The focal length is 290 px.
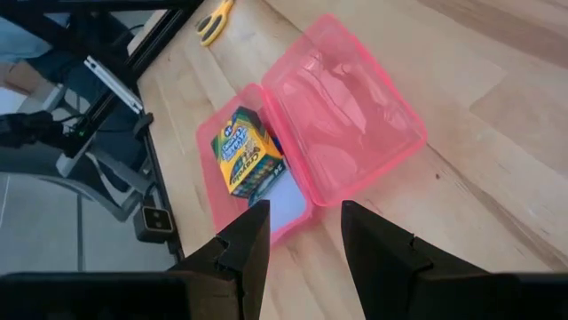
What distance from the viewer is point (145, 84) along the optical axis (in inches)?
26.49

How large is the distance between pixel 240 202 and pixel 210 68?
11.29 inches

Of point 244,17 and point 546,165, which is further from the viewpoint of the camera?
point 244,17

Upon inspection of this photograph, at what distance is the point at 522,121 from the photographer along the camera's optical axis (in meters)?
0.241

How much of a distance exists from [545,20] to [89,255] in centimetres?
276.4

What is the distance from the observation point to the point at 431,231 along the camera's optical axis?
251mm

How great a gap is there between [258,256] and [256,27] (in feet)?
1.635

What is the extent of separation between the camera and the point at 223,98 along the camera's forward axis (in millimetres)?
483

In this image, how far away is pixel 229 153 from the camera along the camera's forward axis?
378mm

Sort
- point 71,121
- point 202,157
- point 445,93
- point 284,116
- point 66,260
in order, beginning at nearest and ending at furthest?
point 445,93, point 284,116, point 202,157, point 71,121, point 66,260

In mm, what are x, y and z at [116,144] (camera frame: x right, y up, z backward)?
(-608, 65, -1047)

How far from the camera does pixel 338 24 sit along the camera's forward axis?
15.39 inches

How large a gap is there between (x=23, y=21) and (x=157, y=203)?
1.344ft

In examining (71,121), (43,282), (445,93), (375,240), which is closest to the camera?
(43,282)

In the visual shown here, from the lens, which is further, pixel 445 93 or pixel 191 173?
pixel 191 173

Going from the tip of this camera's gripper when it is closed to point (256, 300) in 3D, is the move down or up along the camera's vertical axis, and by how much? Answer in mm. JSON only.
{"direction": "down", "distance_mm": 19}

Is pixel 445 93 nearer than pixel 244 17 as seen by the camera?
Yes

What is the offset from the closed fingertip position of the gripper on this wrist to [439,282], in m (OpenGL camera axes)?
(0.018, -0.003, 0.057)

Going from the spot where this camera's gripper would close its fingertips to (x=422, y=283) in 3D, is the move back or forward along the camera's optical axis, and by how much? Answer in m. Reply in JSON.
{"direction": "back", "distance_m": 0.053}

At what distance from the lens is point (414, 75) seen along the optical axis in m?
0.308

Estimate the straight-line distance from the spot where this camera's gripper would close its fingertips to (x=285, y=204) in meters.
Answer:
0.221

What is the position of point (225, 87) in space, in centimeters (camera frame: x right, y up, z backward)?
(-9.7, 12.7, -48.8)

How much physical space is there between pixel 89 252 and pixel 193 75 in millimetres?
2314

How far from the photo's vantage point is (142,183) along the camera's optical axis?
1.235 m

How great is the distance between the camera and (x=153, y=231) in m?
0.402

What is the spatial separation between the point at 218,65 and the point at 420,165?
0.396m

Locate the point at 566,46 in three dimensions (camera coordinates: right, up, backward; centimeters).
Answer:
(24.0, 9.8, -24.2)
